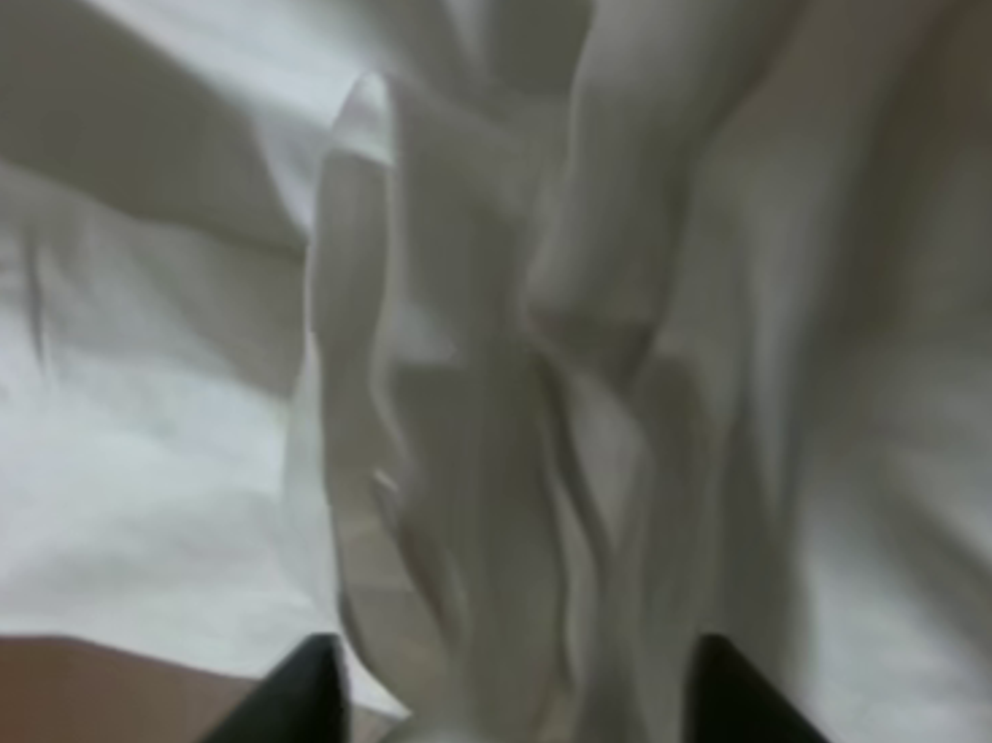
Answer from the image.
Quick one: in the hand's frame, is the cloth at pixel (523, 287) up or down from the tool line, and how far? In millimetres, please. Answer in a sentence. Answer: The gripper's vertical error to the cloth at pixel (523, 287), expressed in its own frame, is 32 millimeters up.
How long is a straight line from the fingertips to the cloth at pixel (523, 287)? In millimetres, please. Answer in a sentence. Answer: From the end effector fingertips to the cloth it is 56 millimeters.
